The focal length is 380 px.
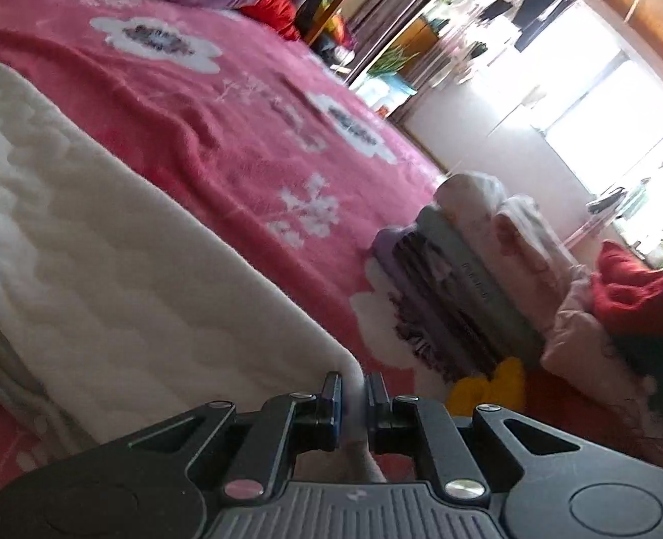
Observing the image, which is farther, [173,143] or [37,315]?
[173,143]

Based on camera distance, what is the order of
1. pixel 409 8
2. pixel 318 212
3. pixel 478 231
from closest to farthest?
pixel 478 231, pixel 318 212, pixel 409 8

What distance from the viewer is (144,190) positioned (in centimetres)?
14.8

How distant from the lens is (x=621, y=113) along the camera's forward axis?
2214 millimetres

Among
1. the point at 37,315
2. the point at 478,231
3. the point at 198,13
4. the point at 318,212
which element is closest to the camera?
the point at 37,315

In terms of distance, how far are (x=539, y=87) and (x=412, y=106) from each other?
1.121 meters

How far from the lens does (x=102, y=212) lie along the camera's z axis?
144mm

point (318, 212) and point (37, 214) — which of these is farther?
point (318, 212)

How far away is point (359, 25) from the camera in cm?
180.9

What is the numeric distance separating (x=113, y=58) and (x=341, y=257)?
0.357 metres

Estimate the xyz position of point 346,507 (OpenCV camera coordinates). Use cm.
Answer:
(0.2, 3.7, 5.1)

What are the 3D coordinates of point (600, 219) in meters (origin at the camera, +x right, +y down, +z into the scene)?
(2.141, -0.441, 2.432)

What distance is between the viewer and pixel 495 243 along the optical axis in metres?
0.309

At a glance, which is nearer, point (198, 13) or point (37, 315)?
point (37, 315)

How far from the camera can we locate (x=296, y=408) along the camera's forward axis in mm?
91

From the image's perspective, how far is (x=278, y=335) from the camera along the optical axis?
0.483 ft

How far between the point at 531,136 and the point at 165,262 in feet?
10.509

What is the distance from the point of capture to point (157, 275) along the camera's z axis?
14.5 centimetres

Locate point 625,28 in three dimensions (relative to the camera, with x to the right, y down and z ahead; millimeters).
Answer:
(2374, -2090, 1886)

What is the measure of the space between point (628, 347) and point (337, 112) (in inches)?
26.35

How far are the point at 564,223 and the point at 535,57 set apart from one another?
1.444 meters

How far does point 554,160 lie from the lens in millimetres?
2589
